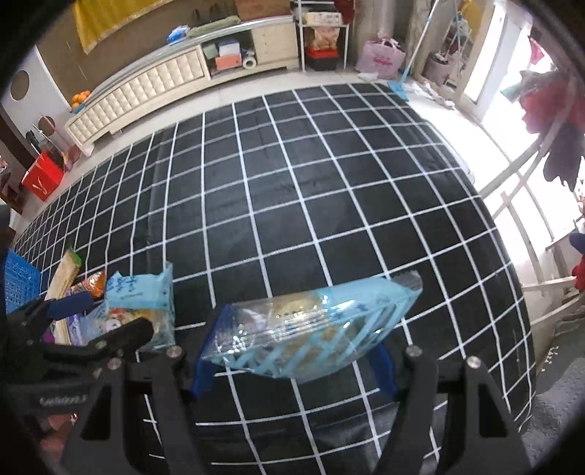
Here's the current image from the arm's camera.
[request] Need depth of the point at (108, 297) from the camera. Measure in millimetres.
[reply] 156
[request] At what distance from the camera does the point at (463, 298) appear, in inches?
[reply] 6.6
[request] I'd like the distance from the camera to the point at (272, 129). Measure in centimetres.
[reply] 27.0
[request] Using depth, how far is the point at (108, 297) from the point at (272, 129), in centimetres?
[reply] 27.9
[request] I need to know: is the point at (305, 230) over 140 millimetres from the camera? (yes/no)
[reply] Yes.
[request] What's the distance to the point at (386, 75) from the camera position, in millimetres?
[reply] 1067
